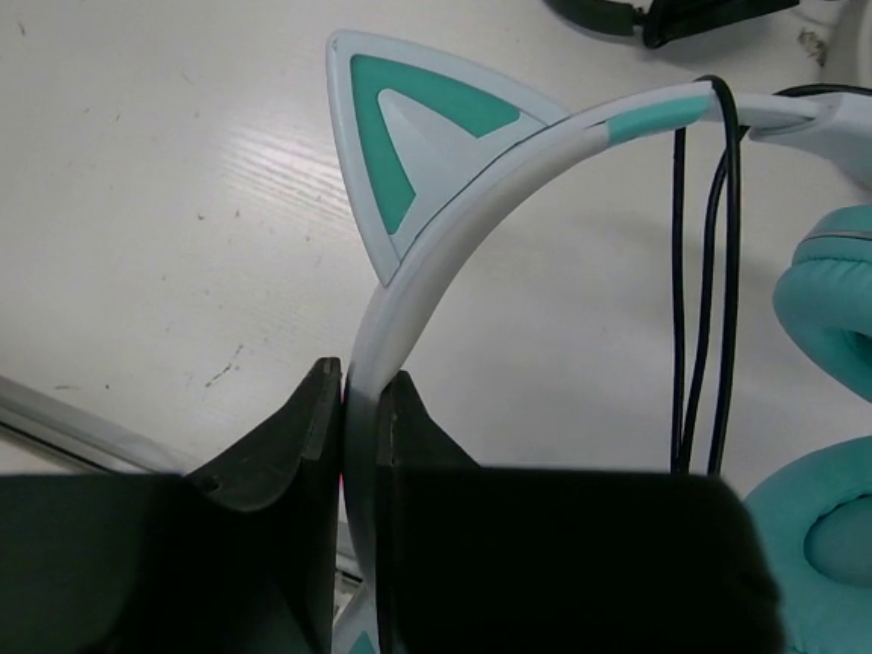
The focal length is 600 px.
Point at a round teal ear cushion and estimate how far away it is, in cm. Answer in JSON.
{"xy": [822, 295], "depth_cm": 15.9}
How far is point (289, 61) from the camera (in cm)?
38.7
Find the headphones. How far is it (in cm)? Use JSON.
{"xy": [445, 144], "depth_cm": 12.0}
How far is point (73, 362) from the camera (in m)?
0.422
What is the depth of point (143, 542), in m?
0.038
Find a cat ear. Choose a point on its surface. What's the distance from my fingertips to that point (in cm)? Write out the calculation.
Where the fingertips would meet: at (363, 376), depth ≈ 14.9 cm
Cat ear: at (423, 115), depth ≈ 11.9 cm
Forward = object depth - fingertip depth = 11.9 - 14.9 = -3.0 cm
Right of the fingertips ≈ 1.3 cm
Down from the fingertips ≈ -5.6 cm
Distance = sqrt(forward^2 + right^2 + down^2) = sqrt((-3.0)^2 + 1.3^2 + (-5.6)^2) = 6.5 cm
